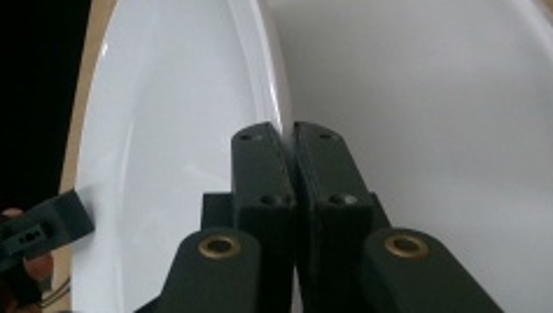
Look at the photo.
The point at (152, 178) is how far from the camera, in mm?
Approximately 232 mm
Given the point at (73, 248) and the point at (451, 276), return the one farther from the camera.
The point at (73, 248)
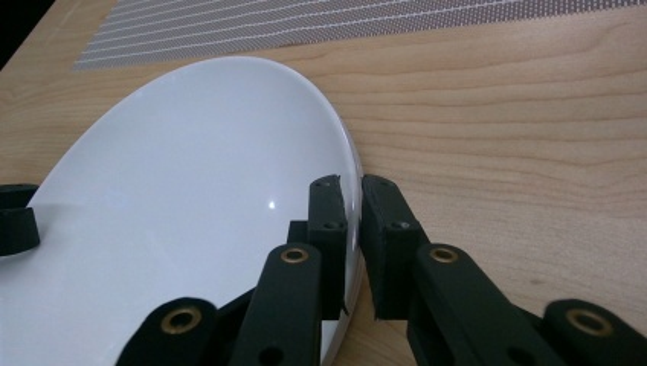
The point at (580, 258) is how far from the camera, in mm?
Approximately 107 mm
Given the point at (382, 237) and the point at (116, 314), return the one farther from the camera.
The point at (116, 314)
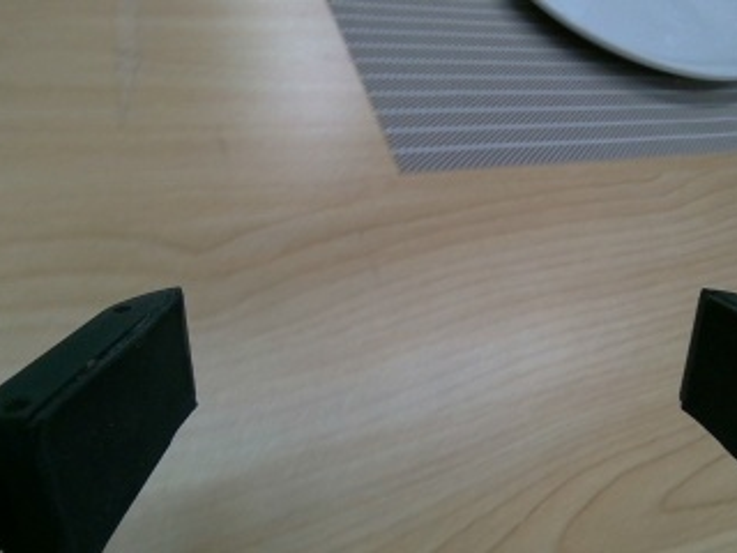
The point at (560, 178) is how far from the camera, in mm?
Approximately 227 mm
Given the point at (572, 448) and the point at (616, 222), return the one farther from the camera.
The point at (616, 222)
